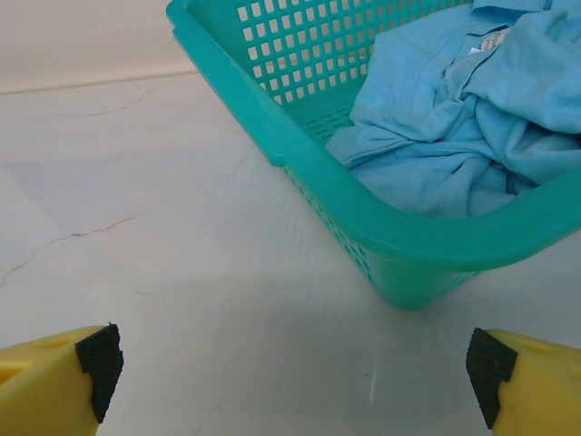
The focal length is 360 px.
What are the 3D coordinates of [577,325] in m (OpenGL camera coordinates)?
(0.135, -0.050, -0.165)

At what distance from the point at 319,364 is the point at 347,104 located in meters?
0.21

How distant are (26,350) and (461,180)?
0.664 ft

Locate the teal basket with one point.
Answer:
(272, 127)

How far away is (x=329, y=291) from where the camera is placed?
193 millimetres

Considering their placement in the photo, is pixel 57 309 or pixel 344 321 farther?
pixel 57 309

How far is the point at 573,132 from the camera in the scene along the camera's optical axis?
17.1 cm

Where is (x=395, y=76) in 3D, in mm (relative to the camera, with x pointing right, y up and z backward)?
(80, 106, -265)

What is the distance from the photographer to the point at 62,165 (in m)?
0.30

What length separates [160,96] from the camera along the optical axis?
0.37 meters

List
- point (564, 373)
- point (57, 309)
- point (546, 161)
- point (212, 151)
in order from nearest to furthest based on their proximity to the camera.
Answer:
1. point (564, 373)
2. point (546, 161)
3. point (57, 309)
4. point (212, 151)

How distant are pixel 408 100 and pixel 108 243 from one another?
227 millimetres

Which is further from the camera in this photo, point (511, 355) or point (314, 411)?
point (314, 411)

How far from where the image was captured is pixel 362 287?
0.631ft

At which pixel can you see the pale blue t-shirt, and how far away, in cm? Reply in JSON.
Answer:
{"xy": [454, 118], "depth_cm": 21.7}

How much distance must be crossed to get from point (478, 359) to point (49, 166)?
34.5cm

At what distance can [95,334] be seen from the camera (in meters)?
0.08

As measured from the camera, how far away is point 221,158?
0.28 metres

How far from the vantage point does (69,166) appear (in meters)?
0.30
